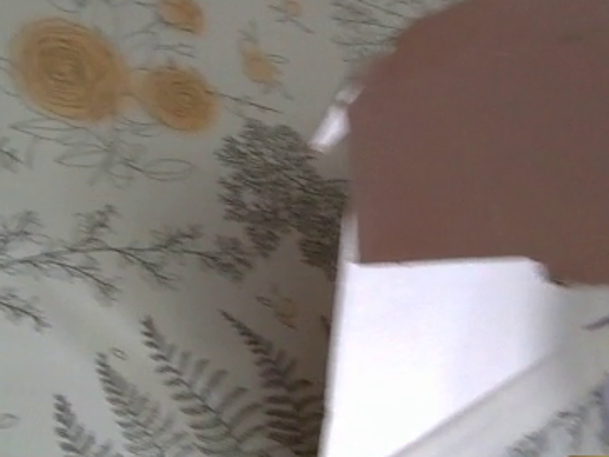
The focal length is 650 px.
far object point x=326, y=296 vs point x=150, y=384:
Point x=326, y=296.
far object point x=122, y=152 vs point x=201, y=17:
Point x=201, y=17.
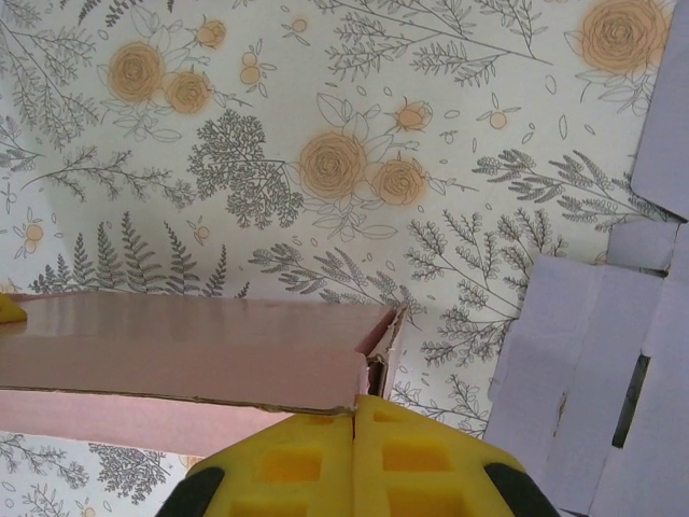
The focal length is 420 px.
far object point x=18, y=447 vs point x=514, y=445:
Point x=18, y=447.
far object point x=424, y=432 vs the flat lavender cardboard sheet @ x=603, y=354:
The flat lavender cardboard sheet @ x=603, y=354.
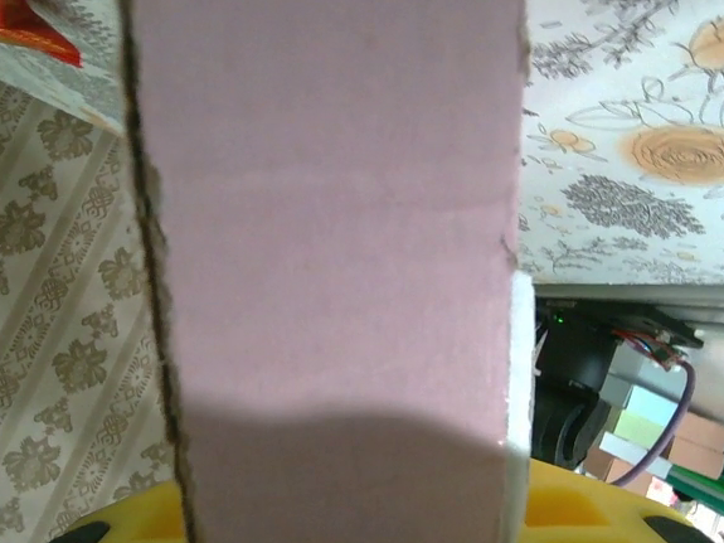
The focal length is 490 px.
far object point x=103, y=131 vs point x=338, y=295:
Point x=103, y=131.
